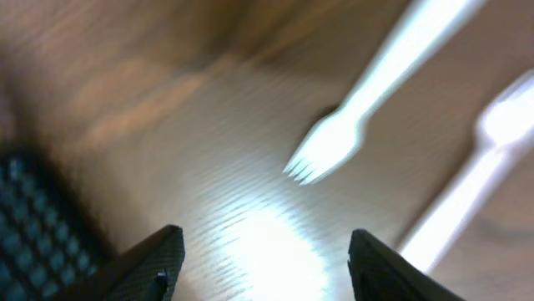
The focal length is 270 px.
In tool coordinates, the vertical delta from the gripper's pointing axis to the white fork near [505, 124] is 10 millimeters up.
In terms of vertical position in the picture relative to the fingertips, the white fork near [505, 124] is further up.
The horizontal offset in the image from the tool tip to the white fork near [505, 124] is 165 millimeters right.
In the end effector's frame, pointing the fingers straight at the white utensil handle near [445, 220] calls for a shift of 135 millimeters right and 60 millimeters down.
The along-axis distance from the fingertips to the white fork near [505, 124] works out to 105 millimeters.
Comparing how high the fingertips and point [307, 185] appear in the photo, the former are lower.
